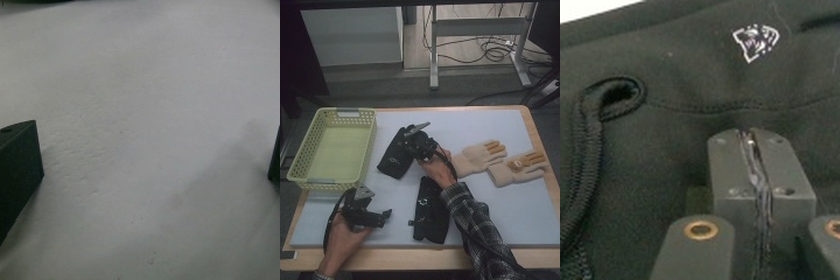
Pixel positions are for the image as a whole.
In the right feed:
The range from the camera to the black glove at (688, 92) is 11.8 cm.
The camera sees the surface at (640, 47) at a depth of 12.5 cm.
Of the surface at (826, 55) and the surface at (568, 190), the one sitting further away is the surface at (826, 55).
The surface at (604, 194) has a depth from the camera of 10.3 cm.
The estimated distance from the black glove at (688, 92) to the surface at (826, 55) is 4.8 cm.
